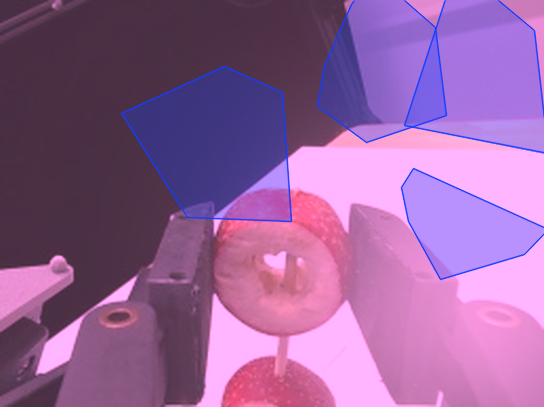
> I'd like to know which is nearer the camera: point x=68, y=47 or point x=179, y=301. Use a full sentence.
Of point x=68, y=47 and point x=179, y=301, the lower depth value goes to point x=179, y=301.
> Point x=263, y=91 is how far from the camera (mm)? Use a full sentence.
From the viewpoint of this photo, point x=263, y=91 is 1550 millimetres away.
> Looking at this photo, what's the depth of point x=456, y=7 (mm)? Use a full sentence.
The camera's distance to point x=456, y=7 comes out to 1464 millimetres.
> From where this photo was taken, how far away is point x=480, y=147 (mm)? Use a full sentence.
The photo places point x=480, y=147 at a depth of 488 millimetres.
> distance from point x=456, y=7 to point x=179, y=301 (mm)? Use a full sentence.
The 3D distance between point x=456, y=7 and point x=179, y=301 comes to 1633 millimetres.
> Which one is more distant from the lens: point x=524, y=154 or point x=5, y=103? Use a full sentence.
Of point x=524, y=154 and point x=5, y=103, the more remote from the camera is point x=5, y=103.
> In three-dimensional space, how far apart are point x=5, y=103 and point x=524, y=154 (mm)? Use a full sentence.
The 3D distance between point x=5, y=103 and point x=524, y=154 comes to 1145 millimetres.
